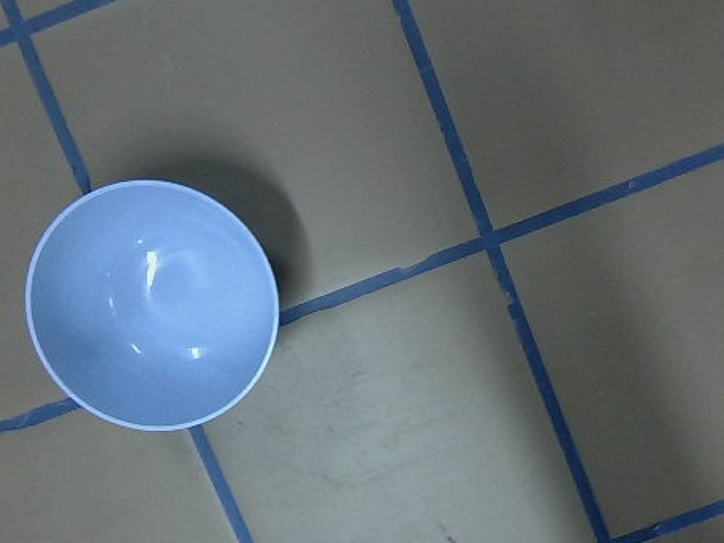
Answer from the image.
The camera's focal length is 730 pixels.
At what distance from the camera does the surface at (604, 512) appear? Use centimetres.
50.6 centimetres

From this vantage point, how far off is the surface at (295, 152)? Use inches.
19.7 inches

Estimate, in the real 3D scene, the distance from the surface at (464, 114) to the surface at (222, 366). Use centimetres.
23.1 centimetres

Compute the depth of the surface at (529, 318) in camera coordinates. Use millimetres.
498 millimetres

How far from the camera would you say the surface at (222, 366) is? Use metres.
0.489 metres

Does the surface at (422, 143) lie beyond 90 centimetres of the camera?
no

